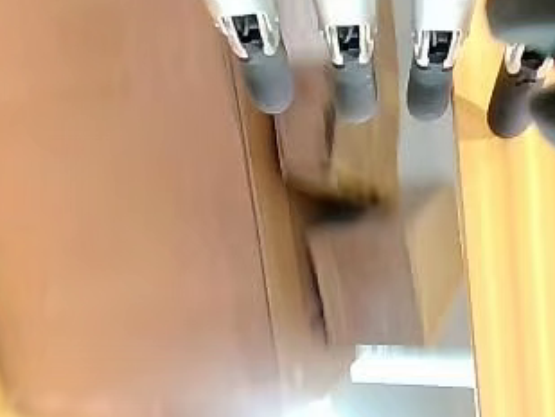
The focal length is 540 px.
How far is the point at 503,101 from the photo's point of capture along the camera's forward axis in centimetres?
13.4

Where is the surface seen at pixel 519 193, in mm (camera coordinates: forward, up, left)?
(143, 4, -68)

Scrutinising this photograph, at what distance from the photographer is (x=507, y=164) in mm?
144

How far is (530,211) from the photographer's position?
14.1 cm

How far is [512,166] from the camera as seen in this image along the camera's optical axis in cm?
14.3

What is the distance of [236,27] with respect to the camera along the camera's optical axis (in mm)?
143

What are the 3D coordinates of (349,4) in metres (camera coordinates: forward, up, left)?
(0.129, 0.049, -0.017)

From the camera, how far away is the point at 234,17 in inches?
5.37

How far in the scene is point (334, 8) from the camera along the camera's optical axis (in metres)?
0.13

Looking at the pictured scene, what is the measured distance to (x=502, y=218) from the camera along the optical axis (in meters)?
0.15

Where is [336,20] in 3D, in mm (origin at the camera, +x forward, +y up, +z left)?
(135, 47, -15)

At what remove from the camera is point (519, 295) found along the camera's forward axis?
0.15m
